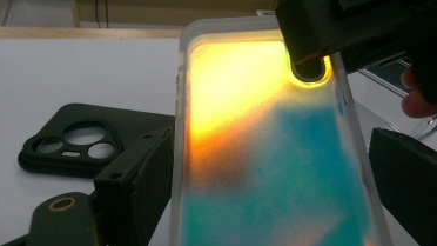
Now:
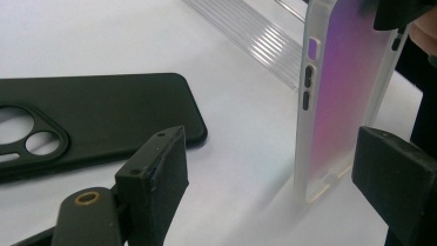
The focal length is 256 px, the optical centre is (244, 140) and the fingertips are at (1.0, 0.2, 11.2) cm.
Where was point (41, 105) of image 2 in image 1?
[117, 126]
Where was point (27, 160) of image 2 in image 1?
[81, 159]
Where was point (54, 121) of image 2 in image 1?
[119, 138]
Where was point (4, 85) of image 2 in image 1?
[103, 110]
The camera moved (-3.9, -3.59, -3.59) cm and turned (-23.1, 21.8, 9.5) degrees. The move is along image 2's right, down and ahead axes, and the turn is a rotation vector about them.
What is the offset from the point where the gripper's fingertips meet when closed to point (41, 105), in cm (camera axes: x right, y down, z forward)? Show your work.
Same point in image 1: (117, 126)
Lens distortion: small
With the camera's turn undone = (117, 126) rotated by (23.1, -21.8, -9.5) degrees = (-83, 30)
Disparity in x = -83 - 41 = -124 px
Pixels from centre = -83 - 244 = -327 px
Depth = (focal length · move right - pixels from centre · move ahead) / disparity = (256 · (-3.9) - (-327) · (-3.59)) / (-124) = (-998.4 - 1173.93) / (-124) = -2172.33 / (-124) = 17.5 cm
Right of the camera = (x - centre x) · depth / focal length = (41 - 244) · 17.5 / 256 = -13.9 cm
Down from the camera = (y - centre y) · depth / focal length = (105 - 140) · 17.5 / 256 = -2.4 cm
Offset = (right, down, depth) - fingertips = (-13.9, -2.4, 17.5) - (1.0, 0.2, 11.2) = (-14.9, -2.6, 6.3) cm
Between the fingers? no
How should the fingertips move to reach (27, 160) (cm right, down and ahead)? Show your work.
Same point in image 1: (81, 159)
Lens distortion: small
With the camera's turn undone = (81, 159) rotated by (23.1, -21.8, -9.5) degrees = (-125, 88)
Disparity in x = -125 - 27 = -152 px
Pixels from centre = -125 - 244 = -369 px
Depth = (focal length · move right - pixels from centre · move ahead) / disparity = (256 · (-3.9) - (-369) · (-3.59)) / (-152) = (-998.4 - 1324.71) / (-152) = -2323.11 / (-152) = 15.3 cm
Right of the camera = (x - centre x) · depth / focal length = (27 - 244) · 15.3 / 256 = -13.0 cm
Down from the camera = (y - centre y) · depth / focal length = (160 - 140) · 15.3 / 256 = 1.2 cm
Offset = (right, down, depth) - fingertips = (-13.0, 1.2, 15.3) - (1.0, 0.2, 11.2) = (-14.0, 1.0, 4.1) cm
Between the fingers? no
